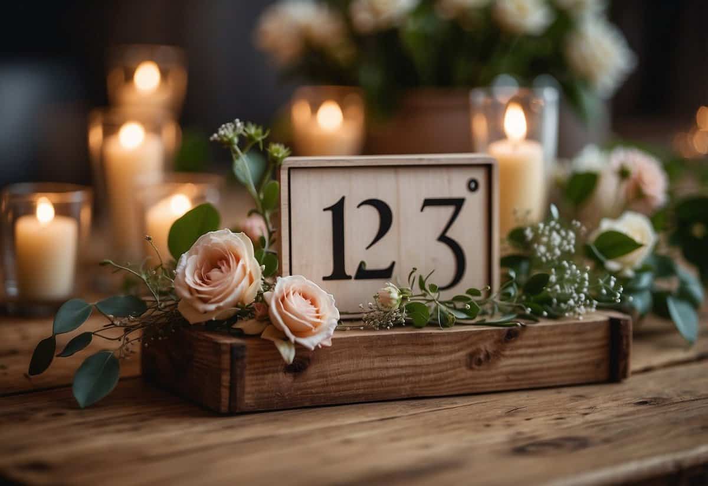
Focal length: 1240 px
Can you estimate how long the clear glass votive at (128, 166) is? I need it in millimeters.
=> 147mm
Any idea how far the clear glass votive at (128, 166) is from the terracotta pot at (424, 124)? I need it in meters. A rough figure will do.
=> 0.31m
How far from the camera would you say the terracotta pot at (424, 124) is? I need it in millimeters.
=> 1309mm
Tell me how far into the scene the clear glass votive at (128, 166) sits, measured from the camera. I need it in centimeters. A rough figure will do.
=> 122cm
